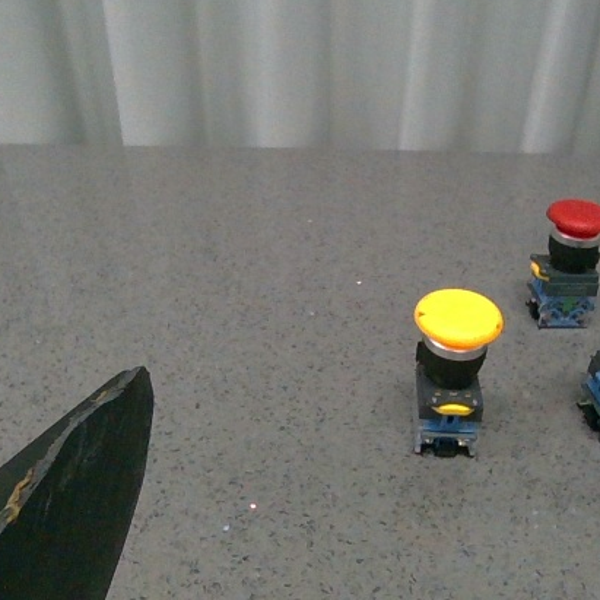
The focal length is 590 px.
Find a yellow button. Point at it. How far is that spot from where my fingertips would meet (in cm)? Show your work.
Where the fingertips would meet: at (380, 381), depth ≈ 10.2 cm
Yellow button: at (457, 318), depth ≈ 25.5 cm
Ahead = object depth - fingertip depth = 25.5 - 10.2 = 15.3 cm
Right of the fingertips ≈ 4.7 cm
Down from the fingertips ≈ 0.5 cm
Distance = sqrt(ahead^2 + right^2 + down^2) = sqrt(15.3^2 + 4.7^2 + 0.5^2) = 16.0 cm
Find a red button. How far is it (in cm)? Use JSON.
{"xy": [581, 219], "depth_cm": 33.9}
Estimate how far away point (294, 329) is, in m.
0.373
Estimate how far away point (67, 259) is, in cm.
44.8
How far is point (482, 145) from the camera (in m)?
0.680
